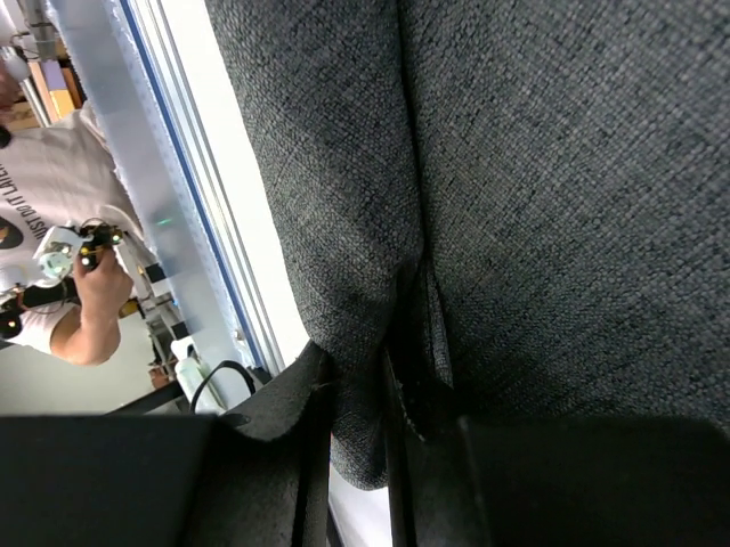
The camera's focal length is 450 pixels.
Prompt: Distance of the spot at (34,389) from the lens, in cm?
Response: Estimated at 268.9 centimeters.

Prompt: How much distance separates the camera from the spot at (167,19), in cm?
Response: Depth: 22.2 centimeters.

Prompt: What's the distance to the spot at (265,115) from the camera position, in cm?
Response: It's about 9.1 centimeters away.

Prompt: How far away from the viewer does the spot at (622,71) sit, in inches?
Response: The camera is 2.5 inches from the spot at (622,71).

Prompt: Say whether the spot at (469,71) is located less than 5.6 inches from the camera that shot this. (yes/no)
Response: Yes.

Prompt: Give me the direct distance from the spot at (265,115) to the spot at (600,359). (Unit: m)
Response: I get 0.082 meters.

